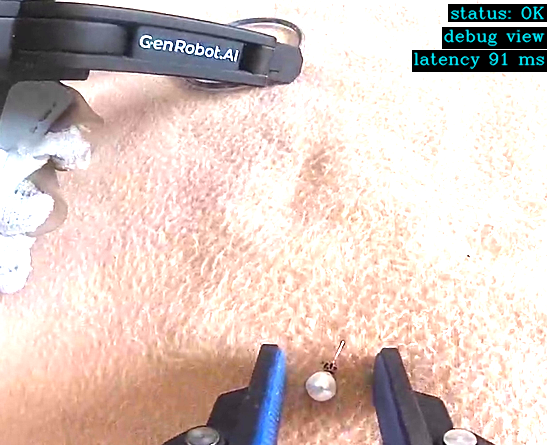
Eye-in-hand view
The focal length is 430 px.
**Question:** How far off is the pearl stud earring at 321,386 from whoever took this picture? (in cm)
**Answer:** Somewhere near 11.8 centimeters.

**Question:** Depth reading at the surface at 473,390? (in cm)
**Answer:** Somewhere near 10.9 centimeters.

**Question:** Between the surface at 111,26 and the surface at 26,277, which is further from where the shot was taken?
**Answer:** The surface at 26,277, I'd say.

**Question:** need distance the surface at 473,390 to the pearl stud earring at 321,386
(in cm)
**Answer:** It's about 4.5 centimeters.

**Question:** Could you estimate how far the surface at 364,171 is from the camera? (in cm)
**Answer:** About 16.4 centimeters.

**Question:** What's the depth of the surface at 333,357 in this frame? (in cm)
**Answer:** Around 12.4 centimeters.

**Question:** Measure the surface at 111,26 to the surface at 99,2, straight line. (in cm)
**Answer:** They're about 29.6 centimeters apart.

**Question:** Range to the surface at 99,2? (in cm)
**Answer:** Estimated at 34.3 centimeters.

